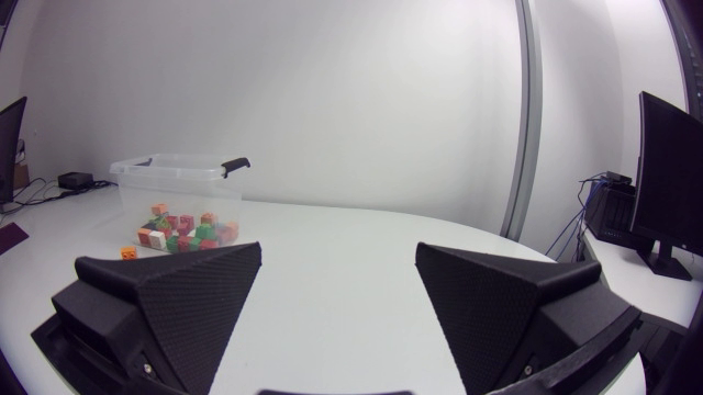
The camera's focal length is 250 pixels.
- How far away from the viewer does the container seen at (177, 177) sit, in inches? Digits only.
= 13.3
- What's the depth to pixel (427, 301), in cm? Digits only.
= 35.3
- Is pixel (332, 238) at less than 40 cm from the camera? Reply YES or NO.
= NO
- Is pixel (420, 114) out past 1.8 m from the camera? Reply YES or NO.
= NO
